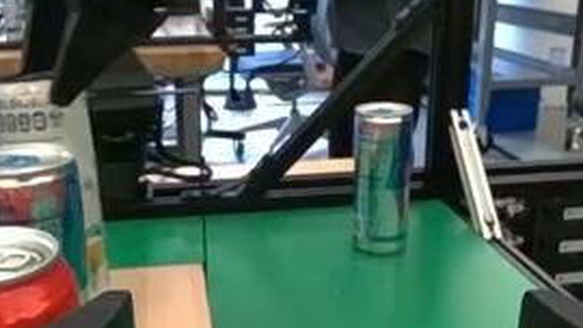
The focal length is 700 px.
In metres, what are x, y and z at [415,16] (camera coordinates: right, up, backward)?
(0.137, 0.163, -0.791)

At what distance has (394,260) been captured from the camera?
681 millimetres

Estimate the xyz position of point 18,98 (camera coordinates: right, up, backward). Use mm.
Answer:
(-163, 39, -411)

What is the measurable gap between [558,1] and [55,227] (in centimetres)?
482.5

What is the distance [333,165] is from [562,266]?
1.060 feet

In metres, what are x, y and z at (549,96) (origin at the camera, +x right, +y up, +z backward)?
(1.690, 0.442, -4.685)

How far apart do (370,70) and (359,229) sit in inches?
8.04

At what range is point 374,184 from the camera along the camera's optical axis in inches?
26.60

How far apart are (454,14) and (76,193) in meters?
0.55

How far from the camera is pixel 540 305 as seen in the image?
0.334 ft

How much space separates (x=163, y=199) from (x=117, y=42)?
0.40m

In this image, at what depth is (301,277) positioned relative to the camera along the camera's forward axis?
640 millimetres

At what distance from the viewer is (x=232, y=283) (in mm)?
624

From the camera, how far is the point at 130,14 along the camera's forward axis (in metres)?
0.41

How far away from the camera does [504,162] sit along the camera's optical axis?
0.93 meters

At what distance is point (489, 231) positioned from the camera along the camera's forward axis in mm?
746

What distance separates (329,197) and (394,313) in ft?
0.87

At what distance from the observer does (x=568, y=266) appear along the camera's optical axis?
0.91 meters
